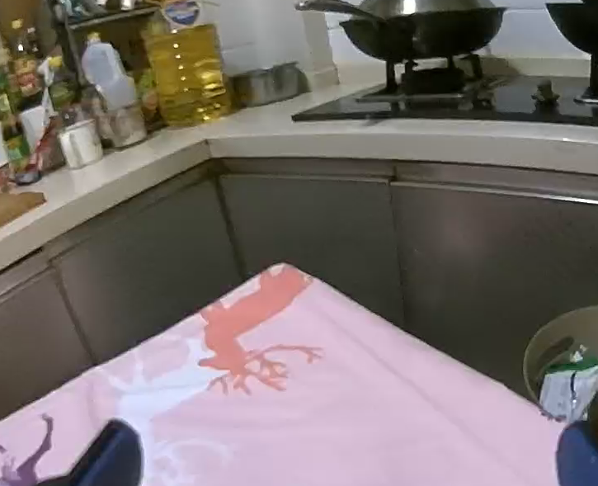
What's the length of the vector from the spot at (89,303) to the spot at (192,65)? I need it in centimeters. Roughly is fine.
60 centimeters.
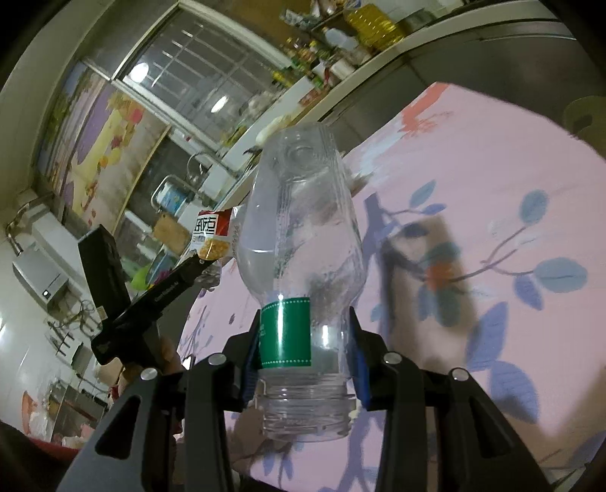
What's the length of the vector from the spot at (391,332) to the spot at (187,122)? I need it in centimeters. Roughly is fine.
156 centimeters.
